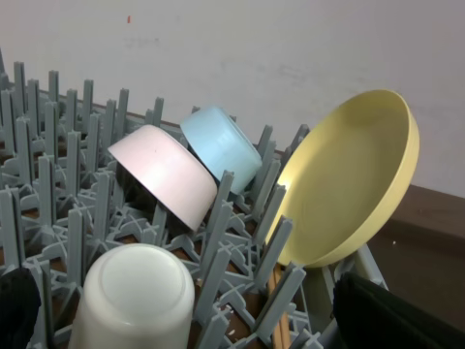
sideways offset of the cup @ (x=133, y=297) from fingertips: 2.5 cm to the left
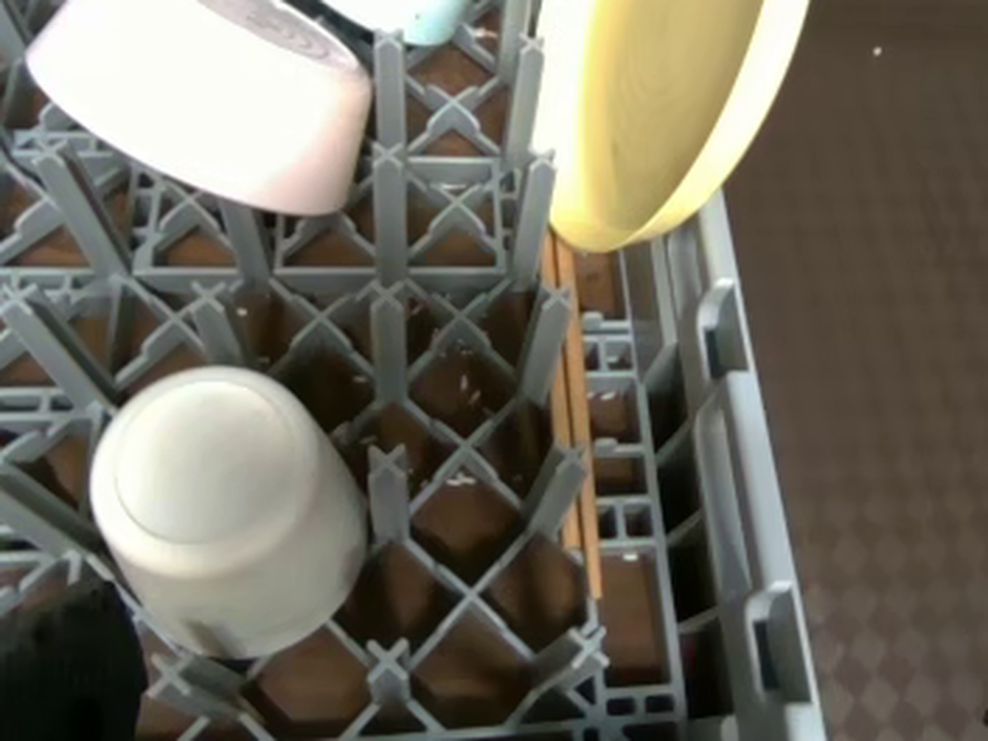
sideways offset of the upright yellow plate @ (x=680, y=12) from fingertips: 4.2 cm to the right
